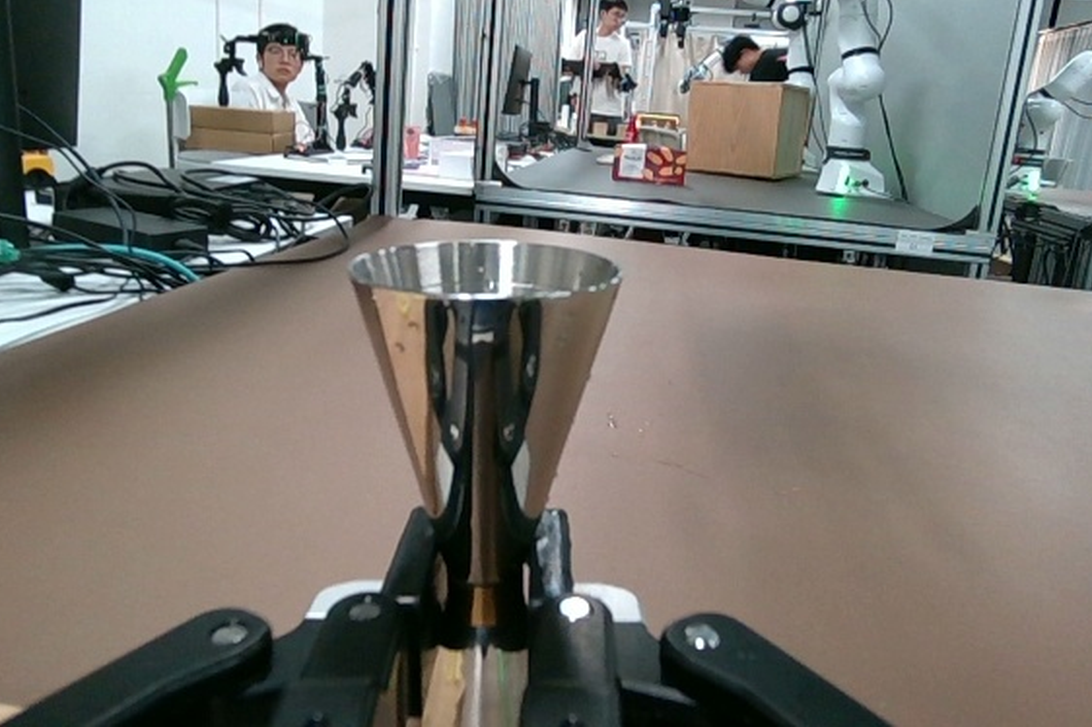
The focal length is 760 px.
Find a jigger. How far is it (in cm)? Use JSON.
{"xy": [486, 329], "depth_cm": 10.7}
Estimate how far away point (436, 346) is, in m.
0.11
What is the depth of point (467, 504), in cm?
12.0
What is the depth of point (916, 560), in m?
0.36
